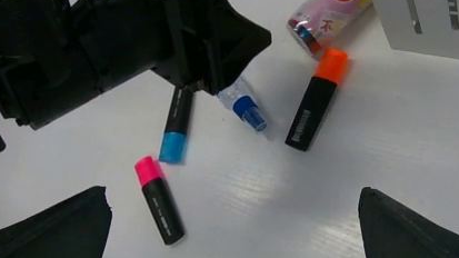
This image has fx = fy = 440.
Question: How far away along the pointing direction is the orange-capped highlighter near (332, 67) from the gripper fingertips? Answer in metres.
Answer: 0.248 metres from the fingertips.

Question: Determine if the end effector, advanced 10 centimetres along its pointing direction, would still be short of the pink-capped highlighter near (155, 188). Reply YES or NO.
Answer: YES

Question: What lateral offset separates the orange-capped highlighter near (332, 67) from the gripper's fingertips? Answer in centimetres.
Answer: Looks like 8.5 centimetres right.

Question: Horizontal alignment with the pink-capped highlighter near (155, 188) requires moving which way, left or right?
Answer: Left!

